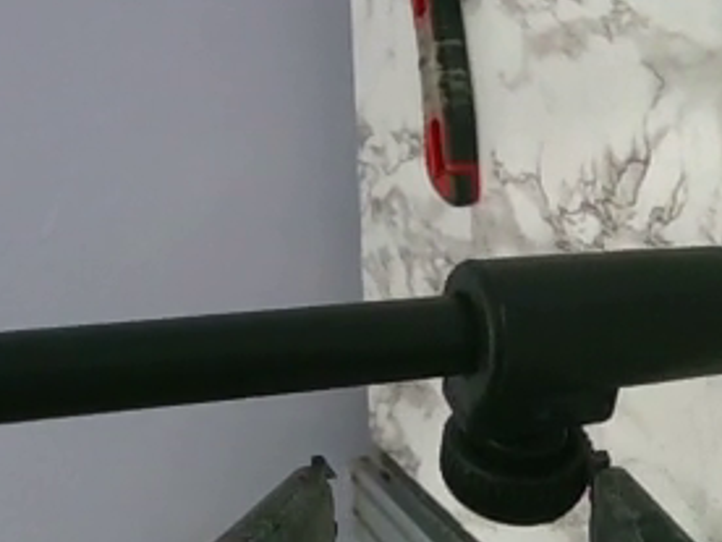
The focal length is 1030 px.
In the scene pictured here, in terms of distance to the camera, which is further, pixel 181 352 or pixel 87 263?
pixel 87 263

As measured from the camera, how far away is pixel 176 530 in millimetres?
789

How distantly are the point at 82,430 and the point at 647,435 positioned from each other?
487 millimetres

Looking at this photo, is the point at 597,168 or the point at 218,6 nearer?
the point at 597,168

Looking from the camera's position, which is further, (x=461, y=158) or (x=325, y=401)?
(x=325, y=401)

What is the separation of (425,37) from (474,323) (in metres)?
0.437

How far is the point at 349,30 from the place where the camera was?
30.70 inches

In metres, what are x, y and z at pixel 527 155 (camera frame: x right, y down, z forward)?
(0.078, -0.053, 0.477)

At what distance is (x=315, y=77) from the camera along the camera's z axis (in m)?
0.777

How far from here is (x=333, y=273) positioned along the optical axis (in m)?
0.797

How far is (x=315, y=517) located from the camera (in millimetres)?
123

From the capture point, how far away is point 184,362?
0.394 ft

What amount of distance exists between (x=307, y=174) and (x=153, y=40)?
5.48 inches

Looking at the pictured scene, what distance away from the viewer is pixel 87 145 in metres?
0.742

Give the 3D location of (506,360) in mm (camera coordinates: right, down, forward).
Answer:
(18, 11, 123)

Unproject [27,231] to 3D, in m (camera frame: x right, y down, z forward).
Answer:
(-0.224, -0.025, 0.738)

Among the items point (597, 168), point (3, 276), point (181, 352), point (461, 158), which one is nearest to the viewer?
point (181, 352)

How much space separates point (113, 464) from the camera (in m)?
0.771

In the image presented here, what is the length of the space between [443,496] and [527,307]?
51.9cm

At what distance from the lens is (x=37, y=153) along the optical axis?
735 millimetres

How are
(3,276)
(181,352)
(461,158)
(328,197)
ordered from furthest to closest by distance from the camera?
(328,197) → (3,276) → (461,158) → (181,352)

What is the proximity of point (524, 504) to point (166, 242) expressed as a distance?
64.4 cm

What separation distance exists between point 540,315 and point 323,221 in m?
0.668
